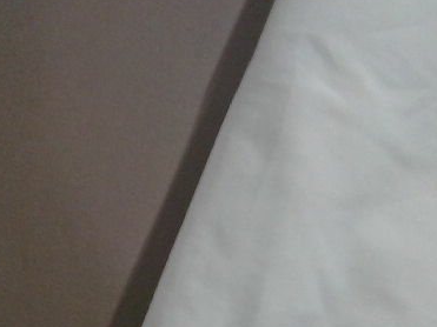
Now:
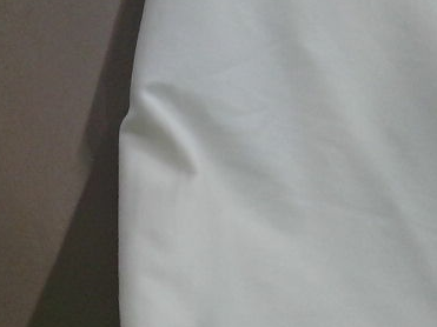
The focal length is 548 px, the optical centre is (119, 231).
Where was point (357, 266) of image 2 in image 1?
out of view
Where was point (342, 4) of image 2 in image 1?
out of view
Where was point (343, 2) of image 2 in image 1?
out of view
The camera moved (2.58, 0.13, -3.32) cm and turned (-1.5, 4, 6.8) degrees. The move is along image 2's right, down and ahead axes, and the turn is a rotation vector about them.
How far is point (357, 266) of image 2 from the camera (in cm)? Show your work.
Match in image 1: out of view, so can't triangulate
Estimated depth: about 20.4 cm
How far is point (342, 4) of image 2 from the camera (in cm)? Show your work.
Match in image 1: out of view, so can't triangulate
Estimated depth: about 21.3 cm
